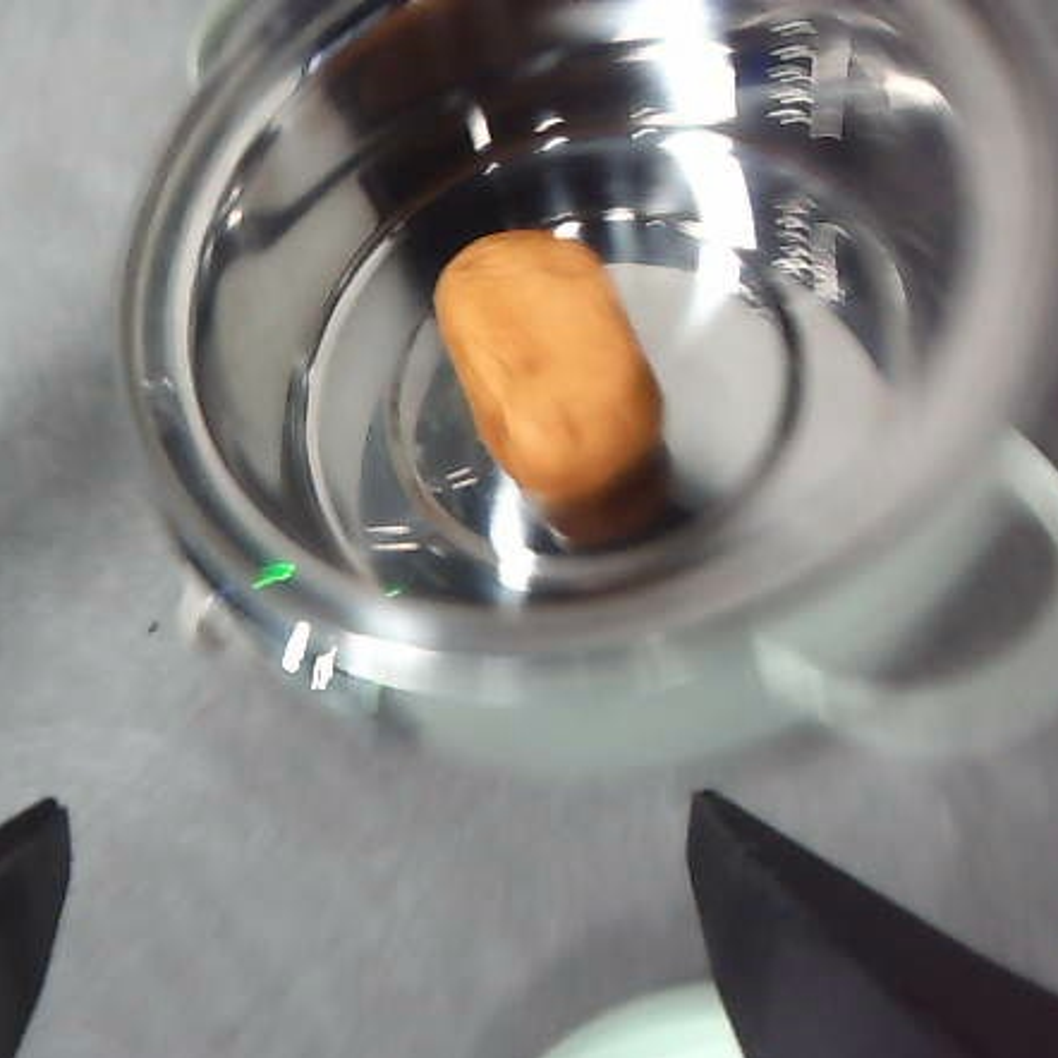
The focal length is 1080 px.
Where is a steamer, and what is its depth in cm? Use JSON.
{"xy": [288, 455], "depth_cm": 33.1}
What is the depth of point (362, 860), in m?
0.369
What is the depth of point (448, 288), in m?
0.321
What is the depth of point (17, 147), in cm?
54.3
